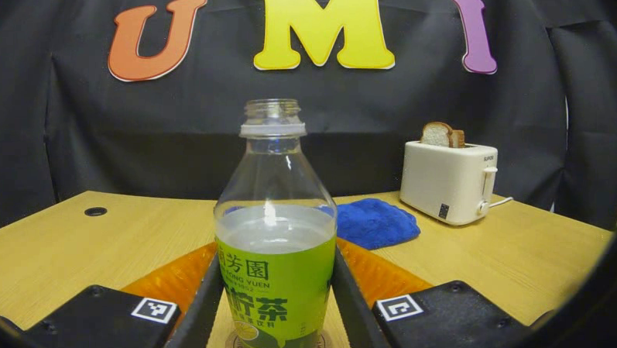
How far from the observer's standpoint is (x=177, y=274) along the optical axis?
0.095 meters

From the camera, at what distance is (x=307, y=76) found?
477mm

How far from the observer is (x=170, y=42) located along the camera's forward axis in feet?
1.406

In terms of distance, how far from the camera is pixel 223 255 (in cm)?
10.2

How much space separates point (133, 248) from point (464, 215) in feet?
1.738

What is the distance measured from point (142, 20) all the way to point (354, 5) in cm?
55.8

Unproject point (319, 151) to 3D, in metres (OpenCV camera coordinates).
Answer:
(0.024, -0.053, 0.518)

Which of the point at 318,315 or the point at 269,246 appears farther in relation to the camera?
the point at 318,315

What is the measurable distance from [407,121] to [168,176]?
0.575 meters

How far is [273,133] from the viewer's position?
0.310ft

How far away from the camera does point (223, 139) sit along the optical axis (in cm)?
49.1

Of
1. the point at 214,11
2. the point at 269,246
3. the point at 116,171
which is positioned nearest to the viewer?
the point at 269,246

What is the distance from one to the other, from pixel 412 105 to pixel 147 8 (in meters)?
0.751

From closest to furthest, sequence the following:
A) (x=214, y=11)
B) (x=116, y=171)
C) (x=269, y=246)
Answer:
(x=269, y=246) → (x=214, y=11) → (x=116, y=171)

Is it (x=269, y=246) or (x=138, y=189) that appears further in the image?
(x=138, y=189)

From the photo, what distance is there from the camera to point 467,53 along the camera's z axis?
1.519ft

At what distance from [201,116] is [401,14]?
0.568 m

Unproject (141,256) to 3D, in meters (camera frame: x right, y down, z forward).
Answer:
(-0.218, 0.138, 0.260)

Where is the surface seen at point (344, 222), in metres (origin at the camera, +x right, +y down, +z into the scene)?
(0.061, 0.092, 0.393)

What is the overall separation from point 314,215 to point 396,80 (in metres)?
0.512

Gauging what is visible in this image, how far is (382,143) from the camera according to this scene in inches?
20.90

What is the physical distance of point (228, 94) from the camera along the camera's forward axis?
46.9cm
